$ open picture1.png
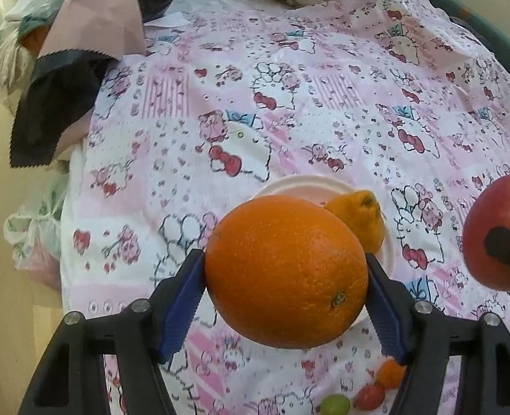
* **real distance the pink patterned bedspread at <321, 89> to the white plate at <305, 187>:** 246 mm
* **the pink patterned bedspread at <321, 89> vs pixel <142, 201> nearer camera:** pixel <142, 201>
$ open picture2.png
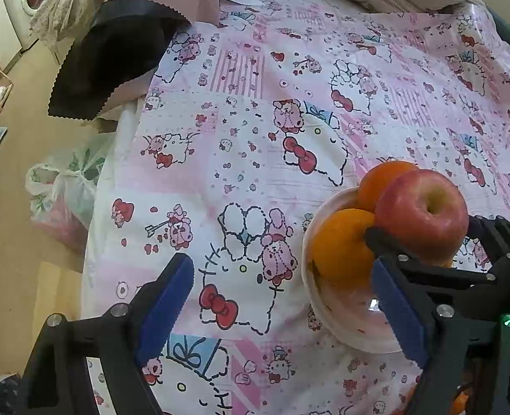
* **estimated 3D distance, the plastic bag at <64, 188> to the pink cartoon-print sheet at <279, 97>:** 578 mm
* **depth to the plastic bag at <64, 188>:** 530 mm
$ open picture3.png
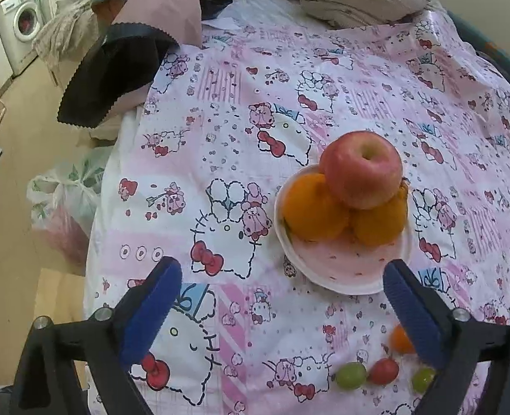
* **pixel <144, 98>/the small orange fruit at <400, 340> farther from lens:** pixel <144, 98>
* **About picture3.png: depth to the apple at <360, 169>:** 217 mm
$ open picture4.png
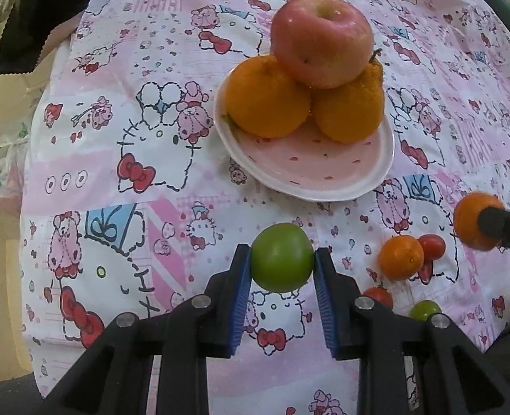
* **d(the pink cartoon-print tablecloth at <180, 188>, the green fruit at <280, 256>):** 136 mm
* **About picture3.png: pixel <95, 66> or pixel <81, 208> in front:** pixel <95, 66>
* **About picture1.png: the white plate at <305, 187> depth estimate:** 331 mm
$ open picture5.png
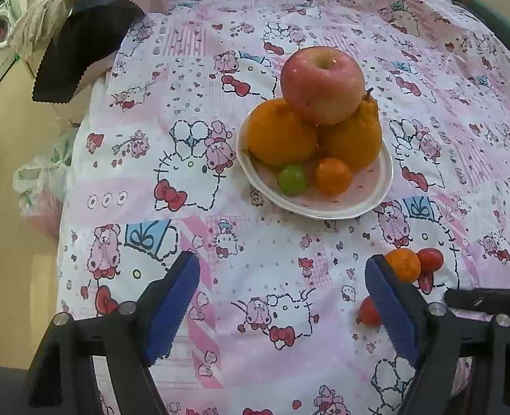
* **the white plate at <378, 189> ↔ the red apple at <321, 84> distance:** 149 mm
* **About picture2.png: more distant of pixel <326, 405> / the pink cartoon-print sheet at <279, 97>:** the pink cartoon-print sheet at <279, 97>
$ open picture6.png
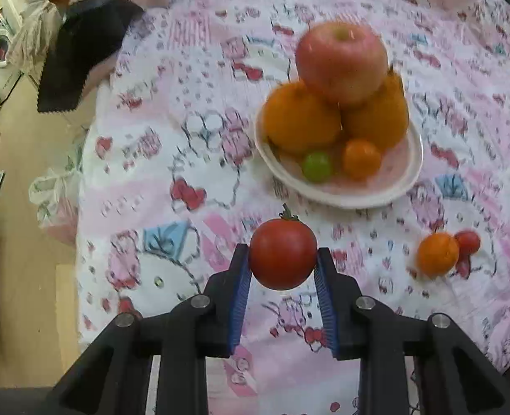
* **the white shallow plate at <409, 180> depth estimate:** 230 mm
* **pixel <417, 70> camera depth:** 321 mm
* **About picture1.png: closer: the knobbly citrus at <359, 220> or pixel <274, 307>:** pixel <274, 307>
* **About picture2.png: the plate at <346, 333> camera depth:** 217 mm
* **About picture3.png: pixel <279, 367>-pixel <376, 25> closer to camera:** pixel <279, 367>
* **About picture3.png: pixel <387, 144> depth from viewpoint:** 228 mm
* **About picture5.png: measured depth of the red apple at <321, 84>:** 193 mm
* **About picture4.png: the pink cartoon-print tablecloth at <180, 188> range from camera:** 215 mm
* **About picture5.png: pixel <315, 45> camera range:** 451 mm
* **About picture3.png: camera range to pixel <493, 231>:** 317 mm
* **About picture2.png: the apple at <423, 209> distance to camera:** 156 mm
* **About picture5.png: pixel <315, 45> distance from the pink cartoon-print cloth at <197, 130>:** 340 mm
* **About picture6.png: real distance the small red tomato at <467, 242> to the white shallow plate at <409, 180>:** 97 mm
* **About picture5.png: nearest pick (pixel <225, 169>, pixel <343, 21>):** pixel <225, 169>
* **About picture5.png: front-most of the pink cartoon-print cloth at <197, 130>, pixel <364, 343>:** pixel <364, 343>
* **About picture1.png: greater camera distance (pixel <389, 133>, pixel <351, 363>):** pixel <389, 133>
